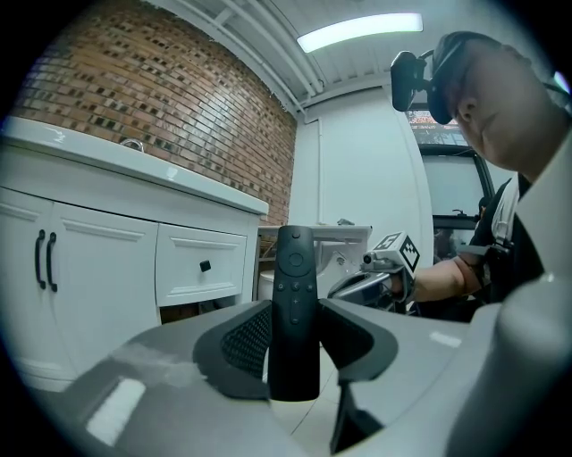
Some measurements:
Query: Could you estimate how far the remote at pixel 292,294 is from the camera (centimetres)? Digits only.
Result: 11.0
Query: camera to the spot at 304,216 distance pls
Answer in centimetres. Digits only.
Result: 140.6
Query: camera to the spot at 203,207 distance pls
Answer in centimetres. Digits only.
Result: 36.0
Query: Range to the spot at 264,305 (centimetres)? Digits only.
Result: 9.7
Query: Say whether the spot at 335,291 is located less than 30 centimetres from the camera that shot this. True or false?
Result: true
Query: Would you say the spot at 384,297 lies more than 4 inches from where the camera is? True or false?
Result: true
